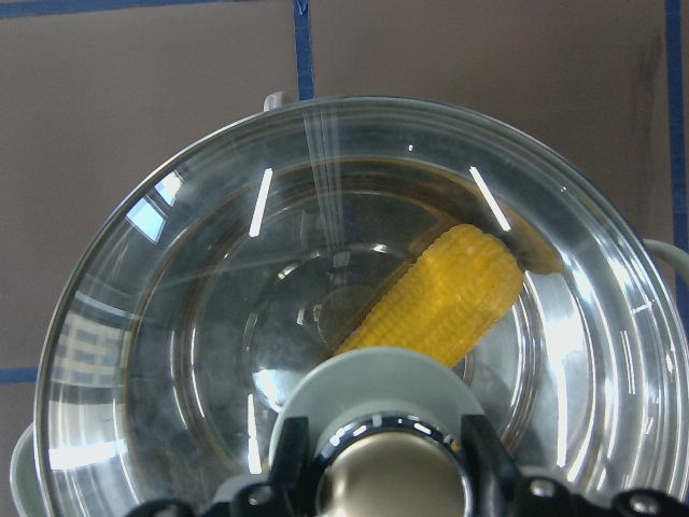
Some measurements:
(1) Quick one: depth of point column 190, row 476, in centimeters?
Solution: 23.2
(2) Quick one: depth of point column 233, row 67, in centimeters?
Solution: 31.9
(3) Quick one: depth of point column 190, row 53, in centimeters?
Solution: 31.8
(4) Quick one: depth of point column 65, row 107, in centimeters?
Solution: 31.9
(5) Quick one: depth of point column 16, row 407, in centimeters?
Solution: 33.0
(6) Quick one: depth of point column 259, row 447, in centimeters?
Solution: 26.3
